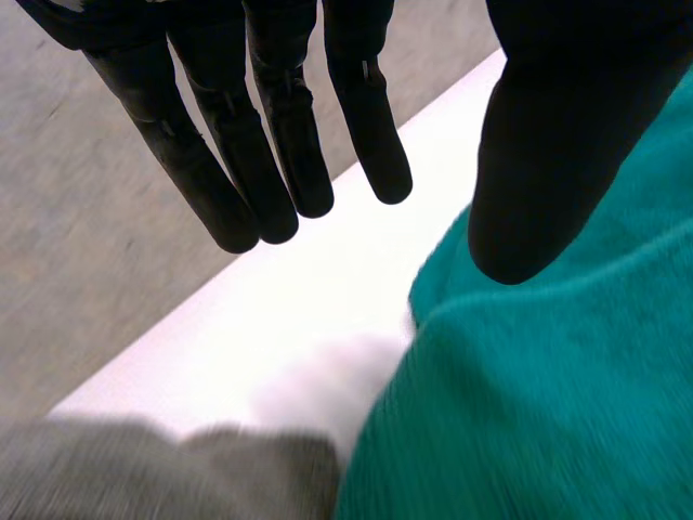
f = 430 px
<question>Straight-line distance, the point at (91,262) to the point at (336,272)? Give it in metres. No need to be exact.</question>
<answer>about 0.29 metres</answer>
<question>How much distance separates the camera from the point at (64,362)? Give it in metres. No need to be exact.</question>
<answer>about 0.50 metres</answer>
<question>How far into the scene is the point at (347,254), counting from the camera? Give it in metres. No need to be exact.</question>
<answer>about 0.48 metres</answer>
<question>distance from camera to the point at (91,262)? Give it in metres. No need to be exact.</question>
<answer>about 0.49 metres</answer>
<question>Is the point at (36,38) at less than 0.3 metres from the camera? (yes/no)</question>
<answer>no</answer>
<question>So how far away from us is the point at (123,225) in this picture? Give it in metres. No need to be exact.</question>
<answer>about 0.50 metres</answer>
